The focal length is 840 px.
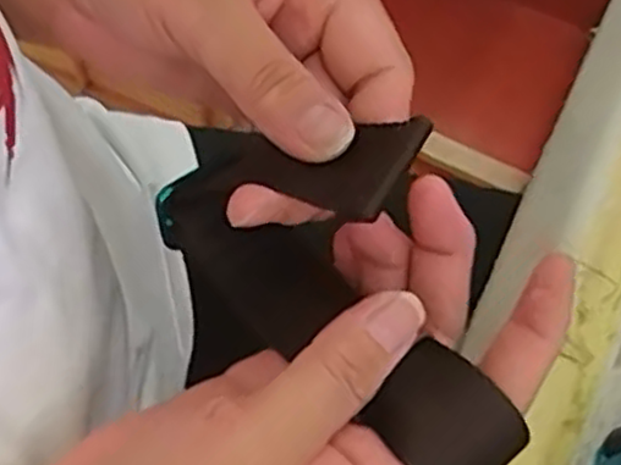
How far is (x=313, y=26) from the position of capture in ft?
0.910

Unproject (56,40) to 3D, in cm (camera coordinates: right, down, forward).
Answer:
(-9.1, -6.9, 29.7)

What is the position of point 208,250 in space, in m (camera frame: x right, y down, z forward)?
(-0.038, 0.007, 0.310)

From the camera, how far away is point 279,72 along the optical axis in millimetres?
261

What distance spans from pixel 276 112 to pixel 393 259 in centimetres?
6.1

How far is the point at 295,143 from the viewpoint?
0.850 feet

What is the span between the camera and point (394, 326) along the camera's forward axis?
24.8cm

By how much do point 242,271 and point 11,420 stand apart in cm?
9.5

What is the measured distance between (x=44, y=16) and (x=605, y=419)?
0.251 m

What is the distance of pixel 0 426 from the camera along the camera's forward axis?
0.850ft

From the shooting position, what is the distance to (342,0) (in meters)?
0.271

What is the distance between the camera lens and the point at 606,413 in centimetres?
31.5

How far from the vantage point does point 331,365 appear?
0.774 feet

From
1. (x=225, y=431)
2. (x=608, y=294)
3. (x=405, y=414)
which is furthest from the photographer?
(x=608, y=294)

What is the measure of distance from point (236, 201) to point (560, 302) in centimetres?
10.2

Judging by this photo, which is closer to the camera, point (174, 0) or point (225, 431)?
point (225, 431)

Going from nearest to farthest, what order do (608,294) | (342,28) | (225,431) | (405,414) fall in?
(225,431)
(405,414)
(342,28)
(608,294)

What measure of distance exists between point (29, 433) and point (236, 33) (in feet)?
0.474

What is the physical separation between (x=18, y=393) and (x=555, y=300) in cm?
16.9

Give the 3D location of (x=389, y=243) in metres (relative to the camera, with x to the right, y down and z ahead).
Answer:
(0.025, 0.004, 0.270)

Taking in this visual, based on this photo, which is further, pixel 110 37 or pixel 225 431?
pixel 110 37

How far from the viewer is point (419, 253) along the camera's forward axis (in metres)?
0.271

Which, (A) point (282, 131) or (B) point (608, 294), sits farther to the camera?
(B) point (608, 294)
